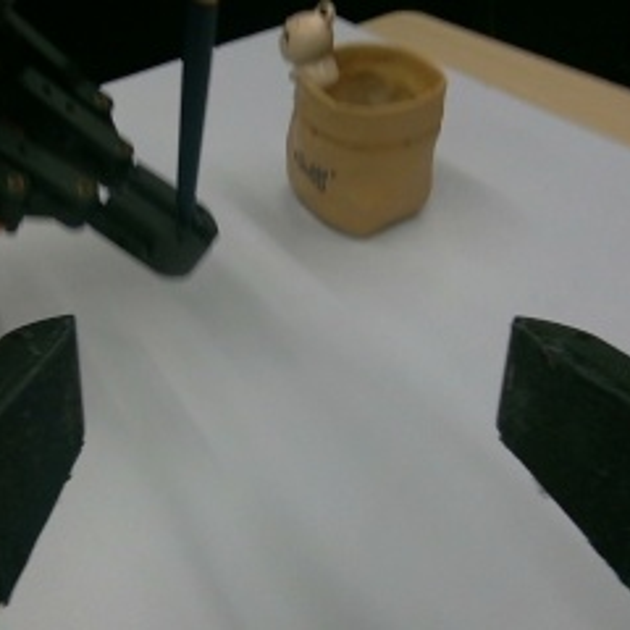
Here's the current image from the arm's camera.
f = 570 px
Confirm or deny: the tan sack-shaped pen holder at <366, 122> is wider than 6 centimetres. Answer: Yep
